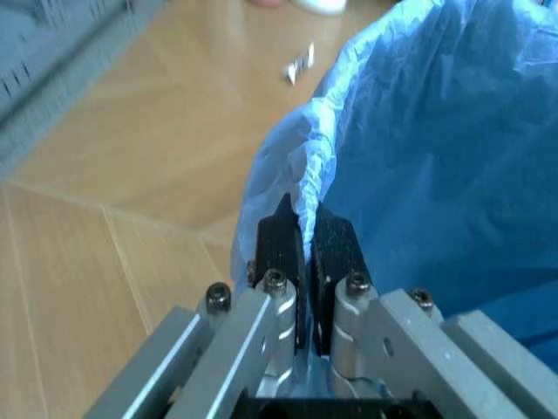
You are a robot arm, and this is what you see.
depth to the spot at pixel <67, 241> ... 506 millimeters
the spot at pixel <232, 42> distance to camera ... 1020 millimeters
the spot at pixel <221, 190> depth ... 637 millimeters
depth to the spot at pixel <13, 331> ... 416 millimeters
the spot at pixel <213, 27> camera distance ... 1054 millimeters
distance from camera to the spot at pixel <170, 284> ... 501 millimeters
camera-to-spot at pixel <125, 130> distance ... 682 millimeters
